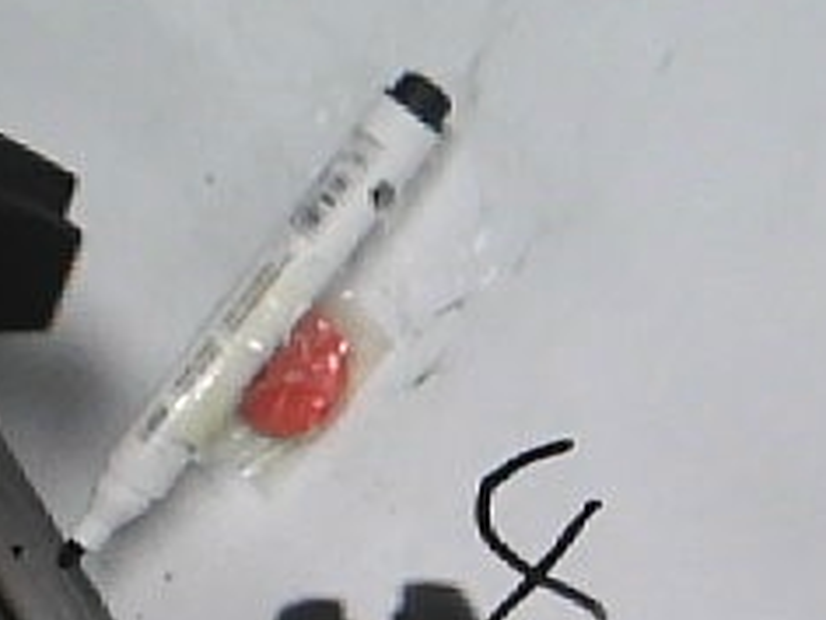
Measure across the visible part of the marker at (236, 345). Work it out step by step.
Actual size ≈ 13.8 cm
Opposite edges: (74, 558), (435, 85)
Apparent size = √((435 − 74)² + (558 − 85)²) = 595 px
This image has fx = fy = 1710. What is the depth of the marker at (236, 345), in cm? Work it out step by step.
Distance = focal length × actual size ÷ apparent size = 1710 × 13.8 ÷ 595 = 39.7 cm
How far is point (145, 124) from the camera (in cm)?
42.2
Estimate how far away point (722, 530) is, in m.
0.32
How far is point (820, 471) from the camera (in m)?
0.31
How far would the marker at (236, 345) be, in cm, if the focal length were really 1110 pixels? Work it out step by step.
Distance = focal length × actual size ÷ apparent size = 1110 × 13.8 ÷ 595 = 25.7 cm
